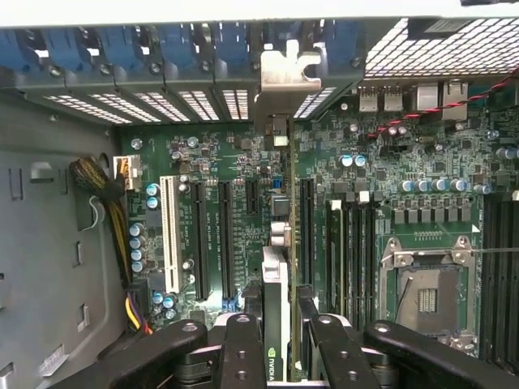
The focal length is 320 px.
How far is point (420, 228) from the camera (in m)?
0.248
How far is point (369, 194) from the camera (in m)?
0.233
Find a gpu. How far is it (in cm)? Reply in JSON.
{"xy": [276, 279], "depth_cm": 13.6}
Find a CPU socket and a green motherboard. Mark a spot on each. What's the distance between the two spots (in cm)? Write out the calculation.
CPU socket: at (426, 296), depth ≈ 25.2 cm
Green motherboard: at (244, 161), depth ≈ 24.1 cm
Gap in the image plane ≈ 17.9 cm
Depth gap = 25.2 − 24.1 = 1.1 cm
Distance = √(gap in the image plane² + depth gap²) = √(17.9² + 1.1²) = 17.9 cm
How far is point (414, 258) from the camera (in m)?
0.248
